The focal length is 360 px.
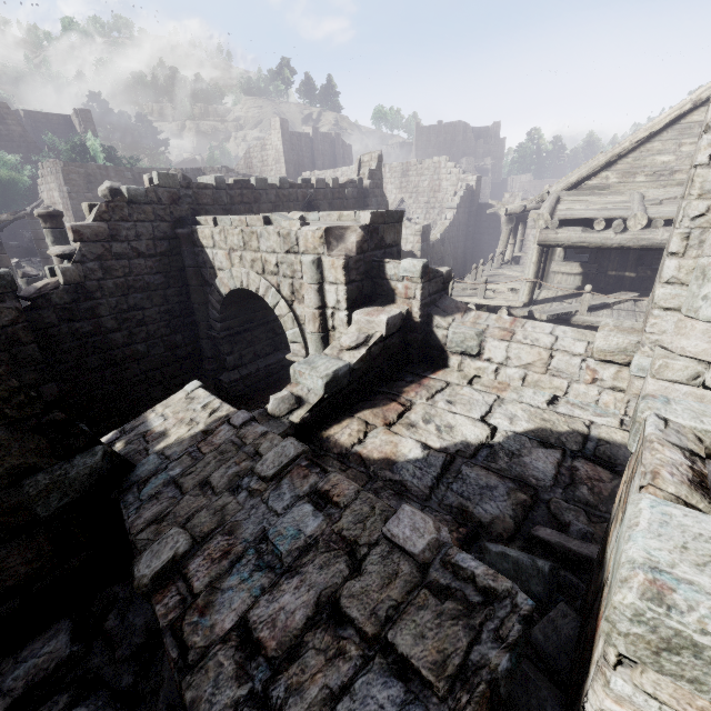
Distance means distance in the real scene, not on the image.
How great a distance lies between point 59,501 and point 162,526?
1122 millimetres

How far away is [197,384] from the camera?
190 inches

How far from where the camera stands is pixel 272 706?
146cm

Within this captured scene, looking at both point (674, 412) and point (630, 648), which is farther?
point (674, 412)

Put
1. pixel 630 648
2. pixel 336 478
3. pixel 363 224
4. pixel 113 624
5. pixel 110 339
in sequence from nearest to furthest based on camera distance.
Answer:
pixel 630 648 < pixel 336 478 < pixel 113 624 < pixel 363 224 < pixel 110 339

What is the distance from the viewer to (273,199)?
11.8 m

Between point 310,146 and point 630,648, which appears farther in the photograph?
point 310,146

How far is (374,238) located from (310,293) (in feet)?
5.55

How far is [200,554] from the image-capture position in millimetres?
2281

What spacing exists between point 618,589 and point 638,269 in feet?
43.2

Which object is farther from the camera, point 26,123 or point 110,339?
point 26,123

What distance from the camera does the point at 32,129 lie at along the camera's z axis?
42.2 metres

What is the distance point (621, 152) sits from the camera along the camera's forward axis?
10.6 meters

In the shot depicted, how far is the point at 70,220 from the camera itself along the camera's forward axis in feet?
76.3

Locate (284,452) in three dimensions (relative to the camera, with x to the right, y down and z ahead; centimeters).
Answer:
(-57, 78, 286)

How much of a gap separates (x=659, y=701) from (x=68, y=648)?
12.7ft

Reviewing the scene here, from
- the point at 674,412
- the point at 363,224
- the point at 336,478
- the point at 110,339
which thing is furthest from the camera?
the point at 110,339

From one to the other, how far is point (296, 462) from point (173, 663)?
1285mm

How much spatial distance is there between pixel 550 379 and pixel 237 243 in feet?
23.1

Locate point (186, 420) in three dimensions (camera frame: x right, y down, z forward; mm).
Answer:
(-1940, 744, 4070)

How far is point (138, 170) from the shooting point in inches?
1015

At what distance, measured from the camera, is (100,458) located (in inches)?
125

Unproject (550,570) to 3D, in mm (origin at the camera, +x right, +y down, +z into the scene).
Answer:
(1484, 1636, 2705)
